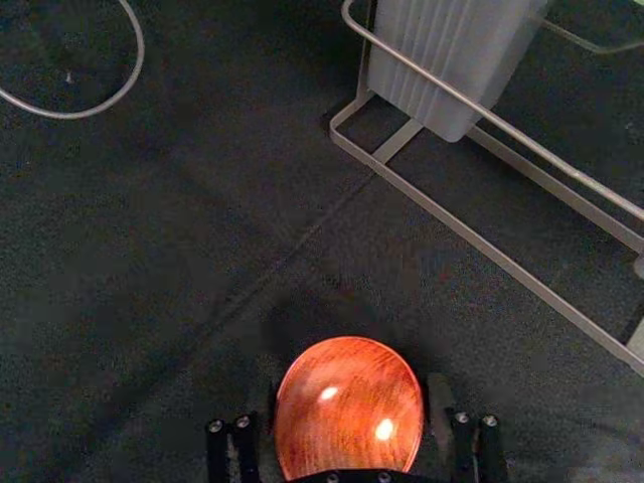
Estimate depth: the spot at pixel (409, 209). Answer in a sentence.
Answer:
The camera is 22.7 cm from the spot at pixel (409, 209).
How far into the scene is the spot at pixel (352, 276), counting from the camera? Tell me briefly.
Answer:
21.2 cm or so.
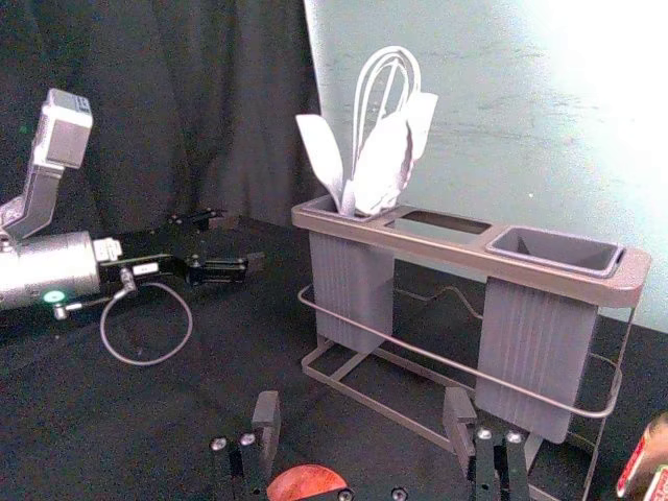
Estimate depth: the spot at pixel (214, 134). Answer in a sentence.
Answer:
The camera is 89.0 cm from the spot at pixel (214, 134).
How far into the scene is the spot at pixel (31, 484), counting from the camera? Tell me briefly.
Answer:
30.2 cm or so.
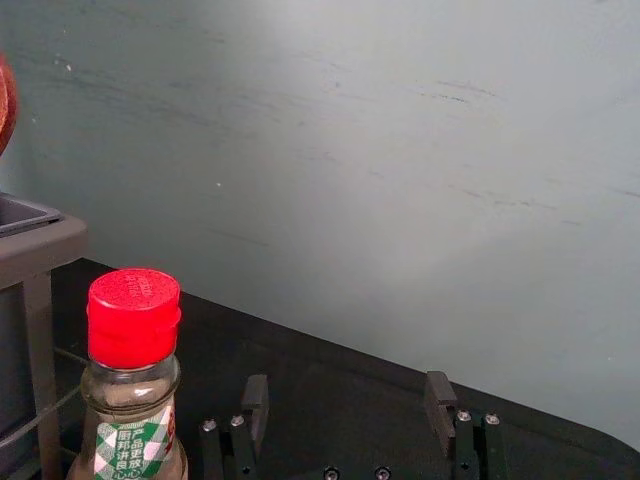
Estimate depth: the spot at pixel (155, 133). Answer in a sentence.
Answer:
The camera is 71.2 cm from the spot at pixel (155, 133).
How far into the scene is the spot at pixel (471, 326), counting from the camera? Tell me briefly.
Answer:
67.7 cm or so.
